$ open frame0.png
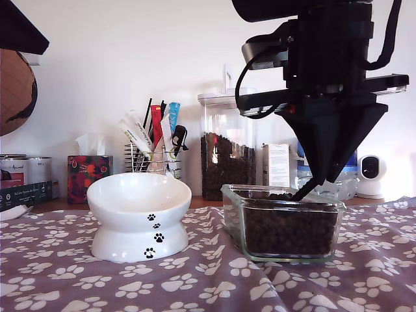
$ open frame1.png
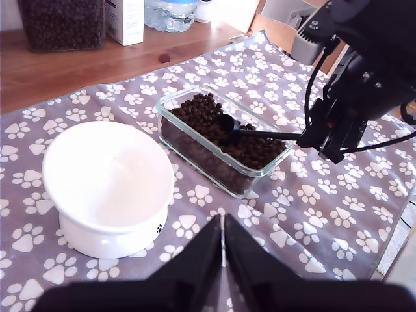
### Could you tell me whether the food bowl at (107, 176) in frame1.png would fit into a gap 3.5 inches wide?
No

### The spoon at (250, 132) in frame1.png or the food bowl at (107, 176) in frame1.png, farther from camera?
The spoon

